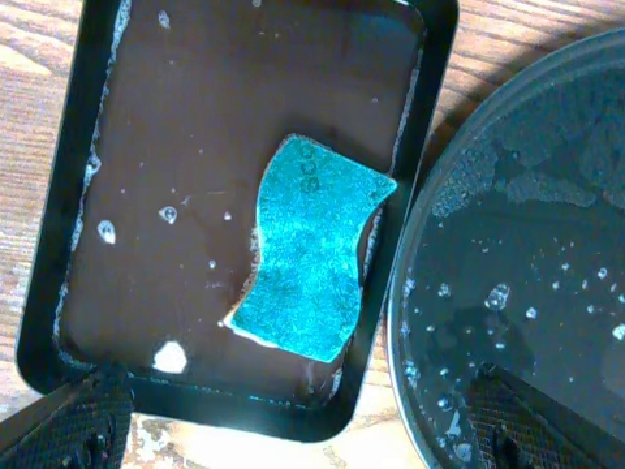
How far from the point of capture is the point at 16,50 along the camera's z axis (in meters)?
0.235

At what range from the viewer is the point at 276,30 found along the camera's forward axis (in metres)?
0.245

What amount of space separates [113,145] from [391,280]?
0.179 meters

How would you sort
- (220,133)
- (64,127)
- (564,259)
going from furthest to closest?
(564,259), (220,133), (64,127)

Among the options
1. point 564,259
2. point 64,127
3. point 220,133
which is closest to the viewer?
point 64,127

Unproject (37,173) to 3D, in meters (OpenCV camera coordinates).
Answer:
(-0.163, -0.036, 0.243)

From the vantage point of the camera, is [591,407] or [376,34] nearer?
[376,34]

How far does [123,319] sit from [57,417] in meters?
0.198

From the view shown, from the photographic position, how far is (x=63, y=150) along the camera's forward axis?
213 mm

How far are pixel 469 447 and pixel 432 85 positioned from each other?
23.6 centimetres

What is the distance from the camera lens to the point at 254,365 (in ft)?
0.867

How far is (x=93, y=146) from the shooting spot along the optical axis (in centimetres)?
23.8

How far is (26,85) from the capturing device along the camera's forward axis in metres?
0.237

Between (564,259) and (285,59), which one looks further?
(564,259)

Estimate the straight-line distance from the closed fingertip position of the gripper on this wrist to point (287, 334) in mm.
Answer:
152

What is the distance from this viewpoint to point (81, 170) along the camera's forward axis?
0.233 meters

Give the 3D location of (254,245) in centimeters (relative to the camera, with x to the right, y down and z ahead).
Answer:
(-3.5, 0.7, 25.6)

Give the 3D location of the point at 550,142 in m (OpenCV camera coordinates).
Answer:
(0.151, -0.058, 0.272)

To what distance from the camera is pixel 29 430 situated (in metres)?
0.062

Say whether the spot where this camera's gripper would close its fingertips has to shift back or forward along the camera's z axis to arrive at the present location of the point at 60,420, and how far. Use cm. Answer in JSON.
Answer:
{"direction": "back", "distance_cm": 2.6}

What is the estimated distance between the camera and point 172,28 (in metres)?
0.237

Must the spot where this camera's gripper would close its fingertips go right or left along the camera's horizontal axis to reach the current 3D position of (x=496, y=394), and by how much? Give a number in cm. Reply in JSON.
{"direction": "right", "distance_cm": 4.1}

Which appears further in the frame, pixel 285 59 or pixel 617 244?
pixel 617 244

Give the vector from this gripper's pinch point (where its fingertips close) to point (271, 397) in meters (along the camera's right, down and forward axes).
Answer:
(-0.023, 0.070, 0.173)

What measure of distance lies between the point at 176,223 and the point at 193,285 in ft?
0.128

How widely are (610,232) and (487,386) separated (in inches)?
10.09

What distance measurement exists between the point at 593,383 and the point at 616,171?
0.480 feet
